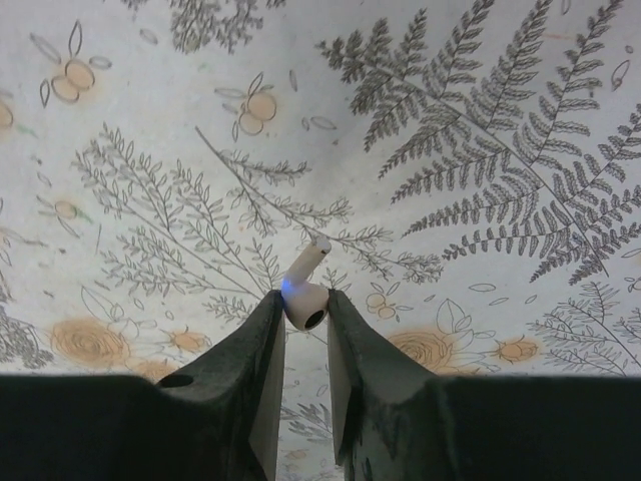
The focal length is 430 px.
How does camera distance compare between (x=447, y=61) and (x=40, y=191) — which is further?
(x=40, y=191)

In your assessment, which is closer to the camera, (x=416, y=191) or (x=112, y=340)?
(x=416, y=191)

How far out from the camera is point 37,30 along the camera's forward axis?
0.132 meters

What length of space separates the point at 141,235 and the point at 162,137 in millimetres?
48

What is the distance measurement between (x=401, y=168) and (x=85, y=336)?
18.1cm

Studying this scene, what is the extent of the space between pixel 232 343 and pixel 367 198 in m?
0.095

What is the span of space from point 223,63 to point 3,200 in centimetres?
10.9

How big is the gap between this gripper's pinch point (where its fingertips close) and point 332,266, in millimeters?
47

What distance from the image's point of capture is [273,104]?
5.84 inches

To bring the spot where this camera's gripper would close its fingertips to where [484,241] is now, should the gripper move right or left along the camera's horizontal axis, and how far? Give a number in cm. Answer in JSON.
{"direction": "right", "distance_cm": 7.5}

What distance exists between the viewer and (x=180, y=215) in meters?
0.176

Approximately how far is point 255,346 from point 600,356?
8.78 inches

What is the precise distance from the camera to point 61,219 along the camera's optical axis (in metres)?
0.176

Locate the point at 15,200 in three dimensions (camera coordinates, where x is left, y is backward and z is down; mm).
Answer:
(123, -170, -16)

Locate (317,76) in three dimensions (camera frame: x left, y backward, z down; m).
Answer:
(0.001, -0.143, -0.054)

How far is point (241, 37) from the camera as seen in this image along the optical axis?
0.443 ft

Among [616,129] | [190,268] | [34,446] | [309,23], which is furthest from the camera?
[190,268]

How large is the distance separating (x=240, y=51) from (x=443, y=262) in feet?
0.392

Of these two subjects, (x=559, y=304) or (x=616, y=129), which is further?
(x=559, y=304)

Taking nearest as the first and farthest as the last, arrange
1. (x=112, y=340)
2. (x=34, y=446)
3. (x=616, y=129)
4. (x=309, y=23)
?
(x=34, y=446), (x=309, y=23), (x=616, y=129), (x=112, y=340)

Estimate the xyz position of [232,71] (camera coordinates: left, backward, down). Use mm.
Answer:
(29, -141, -55)

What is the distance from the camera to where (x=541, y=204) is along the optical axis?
0.574 ft

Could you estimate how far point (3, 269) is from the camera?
193 millimetres

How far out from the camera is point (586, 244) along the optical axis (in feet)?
0.617

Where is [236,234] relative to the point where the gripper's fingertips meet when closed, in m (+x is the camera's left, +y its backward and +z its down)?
(0.030, -0.034, -0.022)

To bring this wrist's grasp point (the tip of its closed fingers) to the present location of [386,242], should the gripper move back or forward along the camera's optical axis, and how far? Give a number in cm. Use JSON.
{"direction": "forward", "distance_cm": 3.7}

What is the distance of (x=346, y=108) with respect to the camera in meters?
0.150
